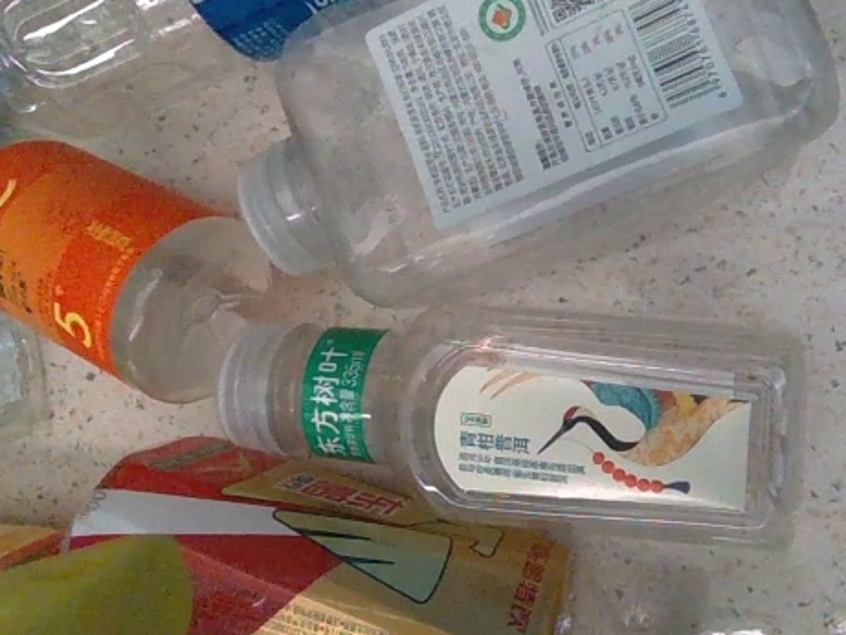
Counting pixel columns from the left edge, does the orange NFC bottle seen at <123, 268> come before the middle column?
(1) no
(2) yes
2
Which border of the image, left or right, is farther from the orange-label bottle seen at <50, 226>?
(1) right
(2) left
1
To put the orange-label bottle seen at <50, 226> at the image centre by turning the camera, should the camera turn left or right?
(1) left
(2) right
1
